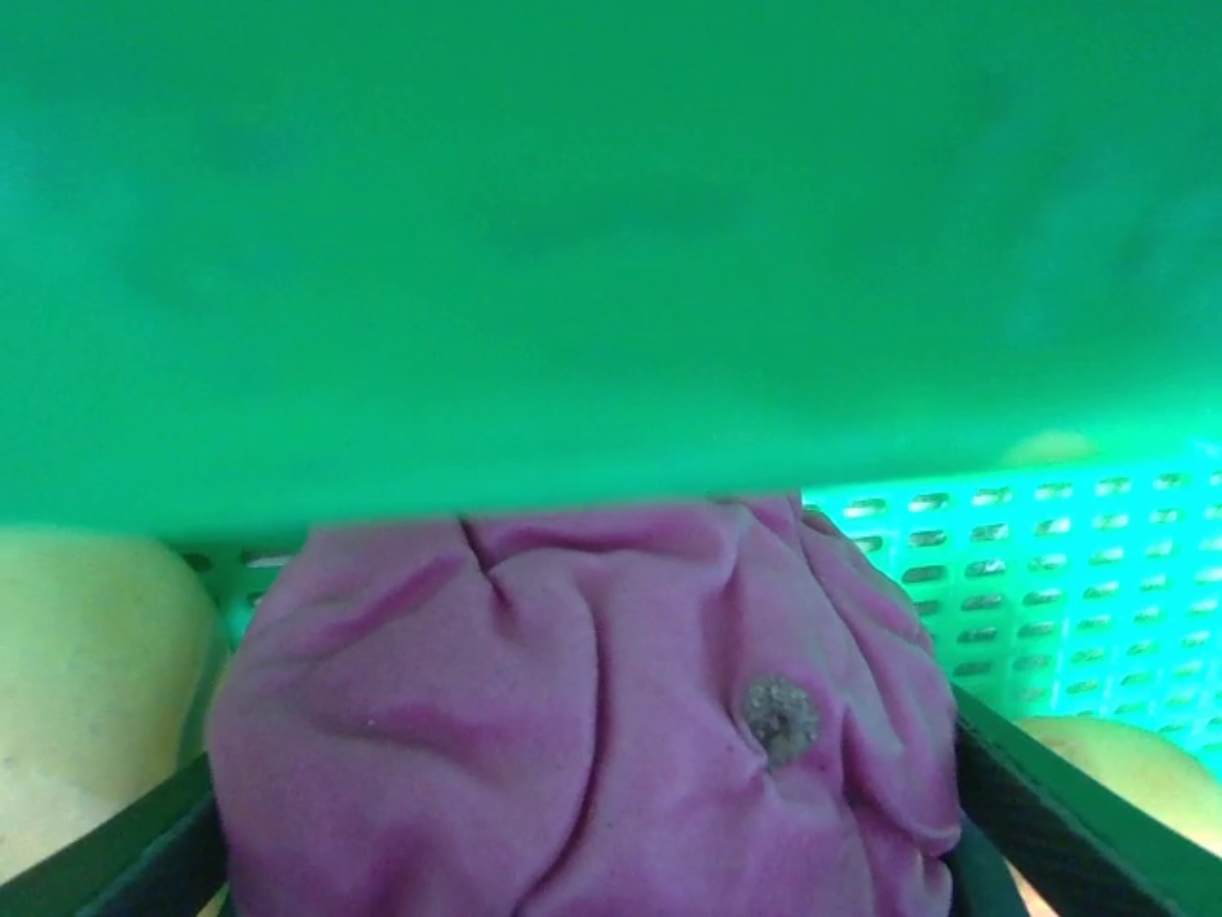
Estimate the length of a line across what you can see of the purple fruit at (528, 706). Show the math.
Actual size ~ 8.1 cm
Edge pixels: (214, 706), (955, 706)
Size in pixels = 955 - 214 = 741 px
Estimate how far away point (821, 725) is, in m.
0.074
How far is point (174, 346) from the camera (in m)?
0.101
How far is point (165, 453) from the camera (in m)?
0.105
